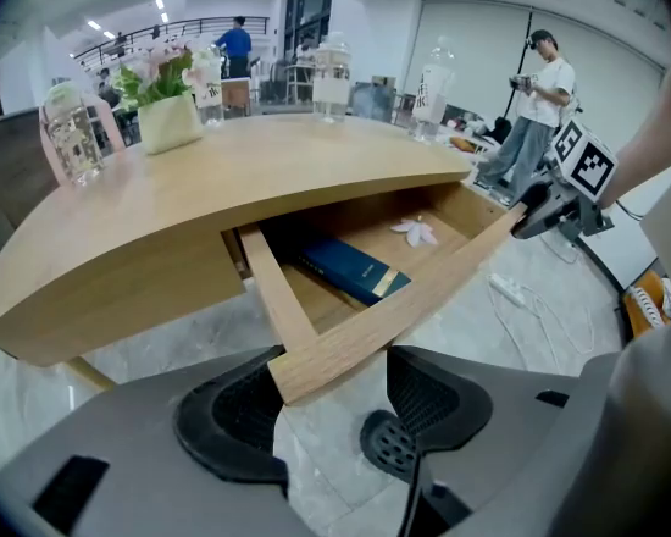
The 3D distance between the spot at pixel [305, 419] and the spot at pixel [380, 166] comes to 509 millimeters.
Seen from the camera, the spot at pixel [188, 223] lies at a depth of 90 millimeters.
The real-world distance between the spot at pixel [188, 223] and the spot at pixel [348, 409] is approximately 486 millimeters.
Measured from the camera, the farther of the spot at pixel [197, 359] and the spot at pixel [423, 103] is the spot at pixel [197, 359].
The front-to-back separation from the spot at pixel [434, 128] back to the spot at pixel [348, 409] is 100 millimeters.
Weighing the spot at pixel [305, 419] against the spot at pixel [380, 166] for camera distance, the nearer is the spot at pixel [380, 166].
